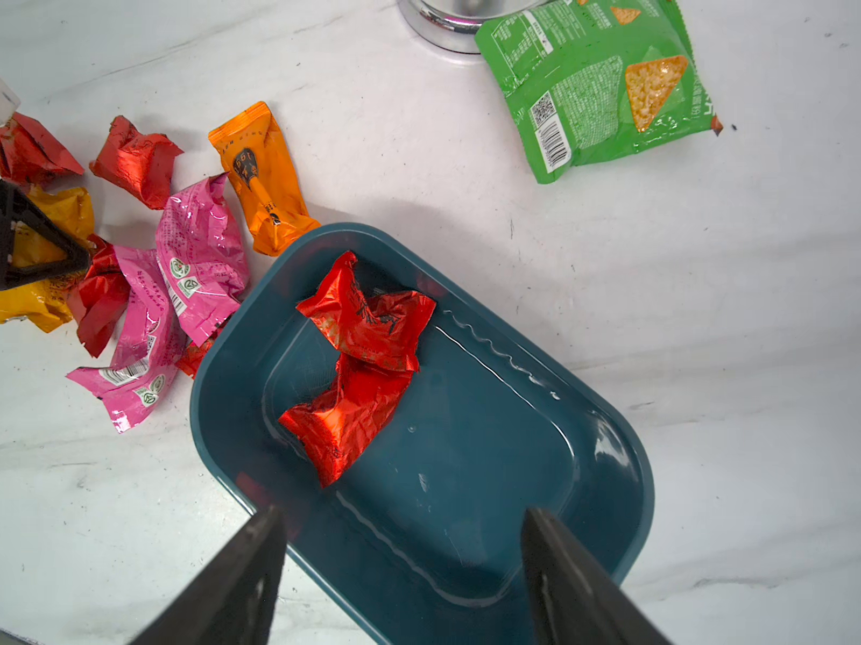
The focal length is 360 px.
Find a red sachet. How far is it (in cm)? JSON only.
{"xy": [135, 157], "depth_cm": 26.5}
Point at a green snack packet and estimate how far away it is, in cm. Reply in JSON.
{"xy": [591, 65], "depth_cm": 23.8}
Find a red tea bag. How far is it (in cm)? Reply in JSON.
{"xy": [336, 424], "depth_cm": 22.2}
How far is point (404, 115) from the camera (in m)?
0.294
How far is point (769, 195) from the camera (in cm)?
25.8
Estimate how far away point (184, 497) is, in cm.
26.8
